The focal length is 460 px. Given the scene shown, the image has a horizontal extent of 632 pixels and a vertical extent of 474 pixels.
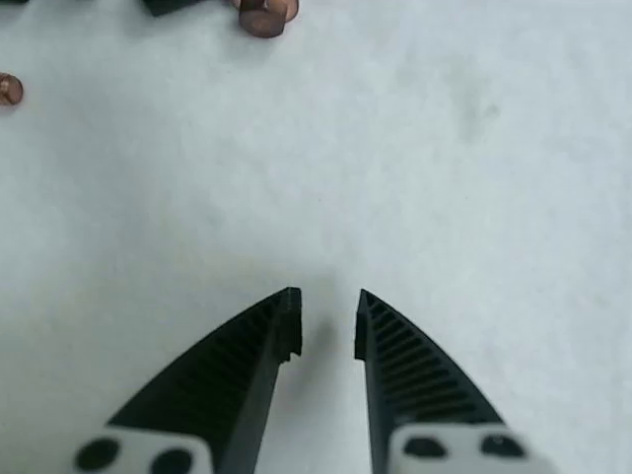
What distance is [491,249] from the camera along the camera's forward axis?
0.14 metres

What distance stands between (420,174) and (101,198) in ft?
0.33

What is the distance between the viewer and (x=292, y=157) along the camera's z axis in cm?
14.6

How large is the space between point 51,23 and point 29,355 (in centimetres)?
10.7

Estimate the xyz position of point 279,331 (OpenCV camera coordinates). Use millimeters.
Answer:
(-9, 24, 118)

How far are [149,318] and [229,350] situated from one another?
0.163ft

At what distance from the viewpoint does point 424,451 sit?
2.86 inches

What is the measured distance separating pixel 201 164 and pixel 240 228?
2.4 cm

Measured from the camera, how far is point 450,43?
147 millimetres

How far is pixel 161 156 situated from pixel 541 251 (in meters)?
0.12

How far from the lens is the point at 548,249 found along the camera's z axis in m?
0.14

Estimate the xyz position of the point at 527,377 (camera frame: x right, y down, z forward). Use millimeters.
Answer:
(64, 42, 137)

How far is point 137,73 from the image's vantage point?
0.15m

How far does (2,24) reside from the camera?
0.501ft

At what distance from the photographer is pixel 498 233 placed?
0.14m

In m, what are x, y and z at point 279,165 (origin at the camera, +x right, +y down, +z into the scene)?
(-0.012, -0.023, 0.146)

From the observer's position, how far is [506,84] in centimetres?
14.5

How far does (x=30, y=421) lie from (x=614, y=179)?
0.637 feet
